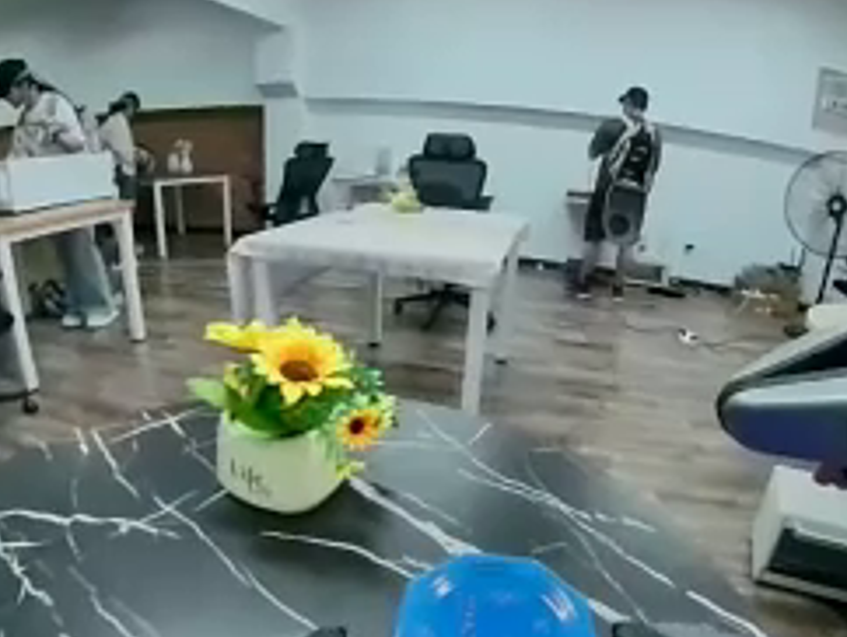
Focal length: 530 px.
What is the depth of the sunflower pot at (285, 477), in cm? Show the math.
Actual size ≈ 12.2 cm
Edges: (220, 460), (344, 479)
Size in pixels = sqrt((344 - 220)^2 + (479 - 460)^2) = 125 px
Distance from the camera = focal length * actual size / size in pixels = 530 * 12.2 / 125 = 51.7 cm
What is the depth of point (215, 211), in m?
4.956
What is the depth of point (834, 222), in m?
3.573
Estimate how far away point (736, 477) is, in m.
2.013
